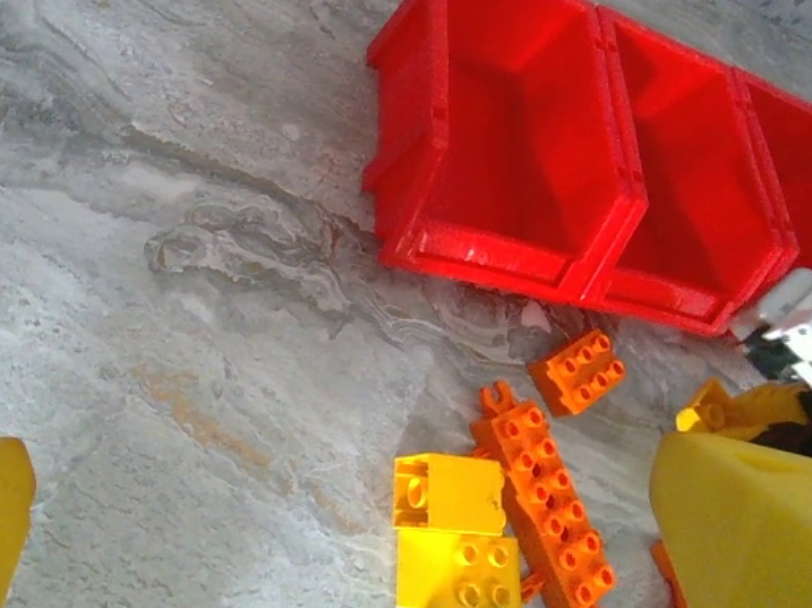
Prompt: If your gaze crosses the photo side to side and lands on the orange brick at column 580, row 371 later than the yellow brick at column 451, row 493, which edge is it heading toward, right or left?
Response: Right

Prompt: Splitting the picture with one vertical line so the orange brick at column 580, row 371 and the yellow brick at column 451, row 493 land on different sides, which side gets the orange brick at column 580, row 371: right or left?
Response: Right

